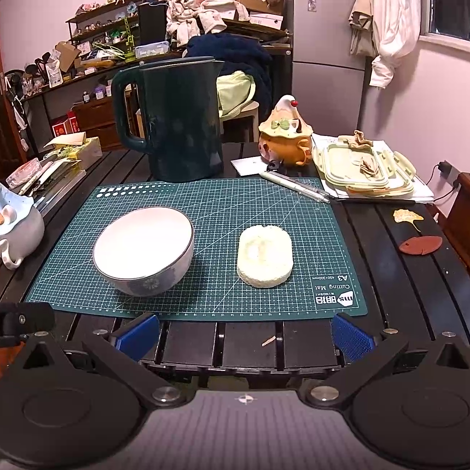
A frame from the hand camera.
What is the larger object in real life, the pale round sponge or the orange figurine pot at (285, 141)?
The orange figurine pot
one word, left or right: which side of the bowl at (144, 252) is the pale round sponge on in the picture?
Right
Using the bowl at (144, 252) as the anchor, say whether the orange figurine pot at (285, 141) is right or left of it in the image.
Right
